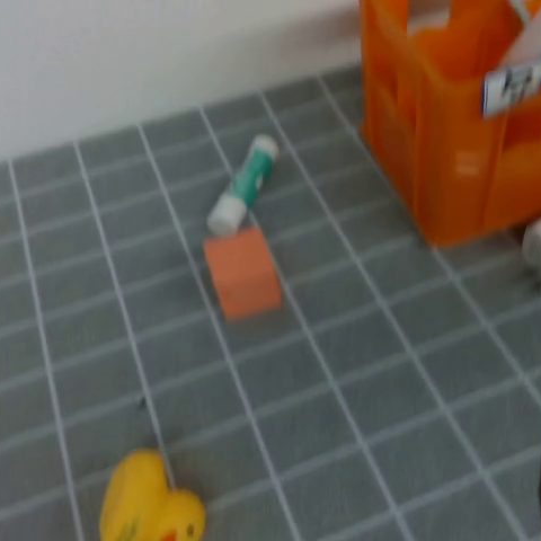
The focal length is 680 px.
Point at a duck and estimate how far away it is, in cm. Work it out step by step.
Pixel: (143, 510)
Opposite edges: (105, 495), (195, 495)
Size in pixels = 195 - 105 = 90 px
Physical size ≈ 4.3 cm
Distance = focal length * physical size / size in pixels = 680 * 4.3 / 90 = 32.5 cm
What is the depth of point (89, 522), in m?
0.352
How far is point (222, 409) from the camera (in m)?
0.387
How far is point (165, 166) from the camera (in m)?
0.521
